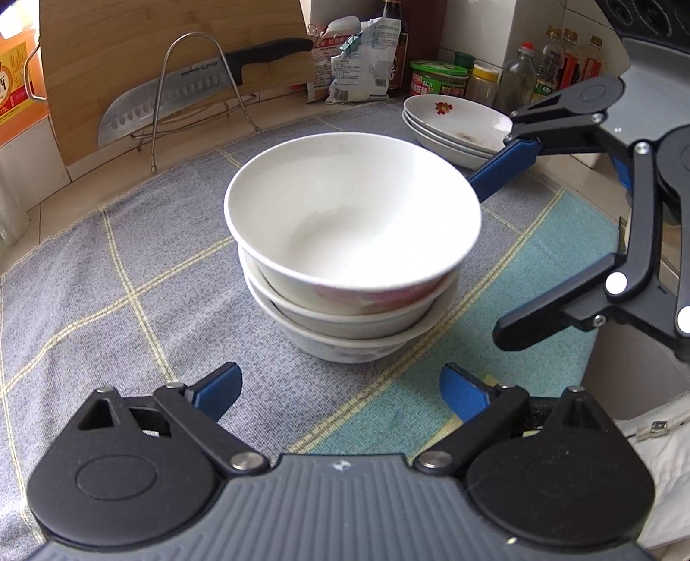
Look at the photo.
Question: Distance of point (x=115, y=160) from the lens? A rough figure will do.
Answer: It's about 33cm away.

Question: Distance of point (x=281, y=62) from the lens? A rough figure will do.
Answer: It's about 34cm away.

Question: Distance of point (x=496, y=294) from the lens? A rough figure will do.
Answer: It's about 22cm away.

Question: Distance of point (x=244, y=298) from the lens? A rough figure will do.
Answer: It's about 20cm away.

